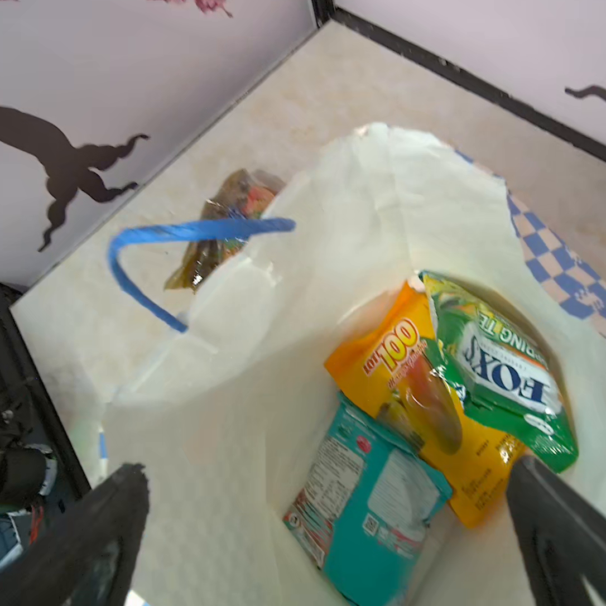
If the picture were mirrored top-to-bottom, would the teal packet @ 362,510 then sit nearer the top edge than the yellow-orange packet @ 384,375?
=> yes
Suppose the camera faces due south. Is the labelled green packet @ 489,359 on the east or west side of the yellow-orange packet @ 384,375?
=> west
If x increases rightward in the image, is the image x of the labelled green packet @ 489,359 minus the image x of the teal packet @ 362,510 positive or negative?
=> positive
